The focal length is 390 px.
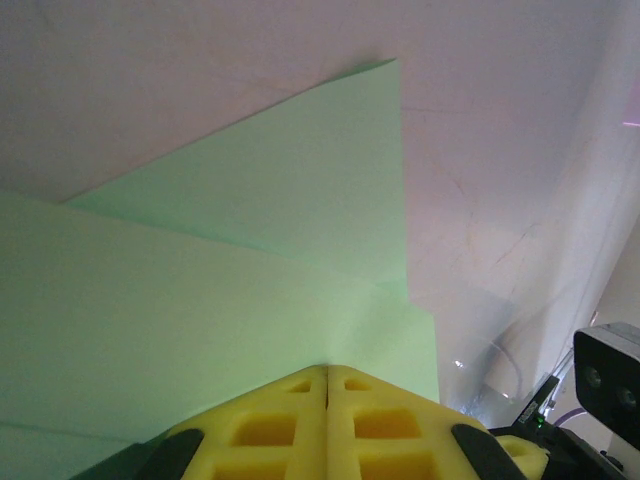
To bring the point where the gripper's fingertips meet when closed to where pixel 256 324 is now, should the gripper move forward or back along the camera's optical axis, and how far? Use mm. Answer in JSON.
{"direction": "back", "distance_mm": 22}

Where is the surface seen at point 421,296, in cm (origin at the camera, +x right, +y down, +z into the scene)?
(3.0, 1.7, 11.8)

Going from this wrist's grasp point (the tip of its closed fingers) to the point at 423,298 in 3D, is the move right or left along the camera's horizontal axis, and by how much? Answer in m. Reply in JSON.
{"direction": "right", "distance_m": 0.030}

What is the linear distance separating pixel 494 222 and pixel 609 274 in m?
0.486

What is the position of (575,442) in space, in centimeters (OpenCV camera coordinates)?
(12.8, 10.2, 19.5)

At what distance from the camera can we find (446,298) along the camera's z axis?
0.133 m

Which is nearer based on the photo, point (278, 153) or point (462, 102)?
point (278, 153)

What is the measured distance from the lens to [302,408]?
0.070 metres

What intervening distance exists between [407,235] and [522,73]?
0.059 metres

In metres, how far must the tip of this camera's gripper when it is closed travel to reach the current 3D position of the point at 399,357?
0.037

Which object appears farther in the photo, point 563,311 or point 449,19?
point 563,311

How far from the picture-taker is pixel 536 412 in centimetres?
41.0

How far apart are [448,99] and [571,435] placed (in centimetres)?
20.4

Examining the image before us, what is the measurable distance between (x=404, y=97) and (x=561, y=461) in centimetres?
19.7

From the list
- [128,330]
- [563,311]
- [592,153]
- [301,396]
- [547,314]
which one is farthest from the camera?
[563,311]

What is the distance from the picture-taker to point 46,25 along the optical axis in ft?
0.120

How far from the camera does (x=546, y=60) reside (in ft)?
0.389

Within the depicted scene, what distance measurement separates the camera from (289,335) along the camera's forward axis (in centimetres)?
8.0

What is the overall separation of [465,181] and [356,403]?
2.72 inches

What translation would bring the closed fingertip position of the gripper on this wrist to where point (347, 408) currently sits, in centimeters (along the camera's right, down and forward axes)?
(0.3, -0.5, -2.4)

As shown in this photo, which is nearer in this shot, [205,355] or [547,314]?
[205,355]

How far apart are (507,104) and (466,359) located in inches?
4.51

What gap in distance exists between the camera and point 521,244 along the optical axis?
0.172m

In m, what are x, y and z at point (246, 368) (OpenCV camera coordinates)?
(-0.014, 0.024, 0.074)

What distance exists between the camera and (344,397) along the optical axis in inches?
2.89

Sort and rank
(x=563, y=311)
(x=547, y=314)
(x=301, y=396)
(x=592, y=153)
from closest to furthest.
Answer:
(x=301, y=396) → (x=592, y=153) → (x=547, y=314) → (x=563, y=311)

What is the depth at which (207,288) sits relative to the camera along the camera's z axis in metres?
0.061
